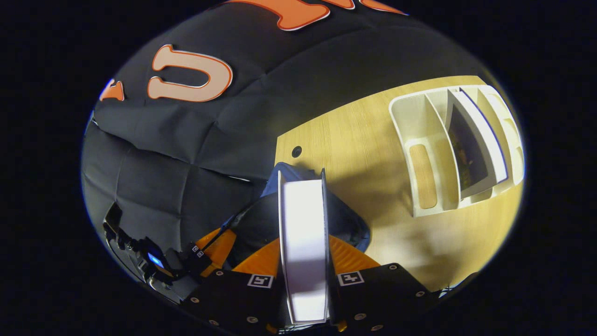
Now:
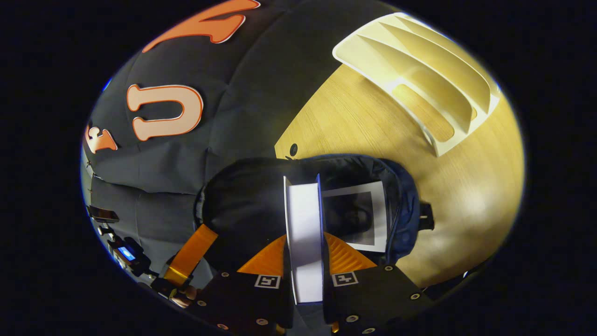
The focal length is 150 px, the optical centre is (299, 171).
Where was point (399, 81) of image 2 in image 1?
[421, 141]
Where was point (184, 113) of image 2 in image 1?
[207, 85]
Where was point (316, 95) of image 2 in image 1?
[340, 110]
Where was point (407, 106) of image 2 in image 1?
[414, 167]
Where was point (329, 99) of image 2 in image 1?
[349, 120]
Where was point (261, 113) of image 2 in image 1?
[282, 108]
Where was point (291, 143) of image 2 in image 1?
[296, 144]
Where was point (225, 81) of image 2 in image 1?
[265, 70]
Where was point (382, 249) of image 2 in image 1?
hidden
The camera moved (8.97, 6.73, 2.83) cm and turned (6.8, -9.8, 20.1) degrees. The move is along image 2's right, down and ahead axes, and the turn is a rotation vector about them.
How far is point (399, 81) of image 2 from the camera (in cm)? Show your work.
In image 1: (421, 141)
Lens distortion: too large to triangulate
Depth ≈ 23.7 cm
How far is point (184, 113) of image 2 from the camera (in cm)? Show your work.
In image 1: (207, 85)
Lens distortion: too large to triangulate
Depth ≈ 34.9 cm
